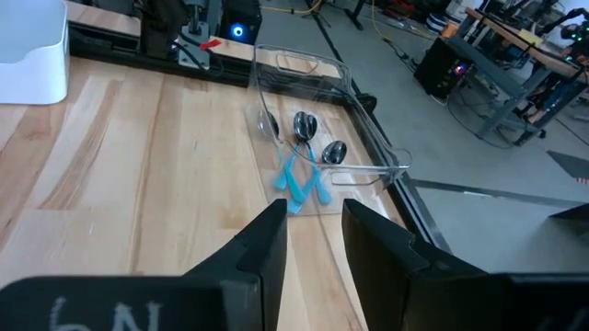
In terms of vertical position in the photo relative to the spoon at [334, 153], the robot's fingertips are further down.
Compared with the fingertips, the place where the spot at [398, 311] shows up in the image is lower.
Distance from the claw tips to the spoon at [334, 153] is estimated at 0.369 metres.
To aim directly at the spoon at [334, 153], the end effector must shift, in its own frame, down.
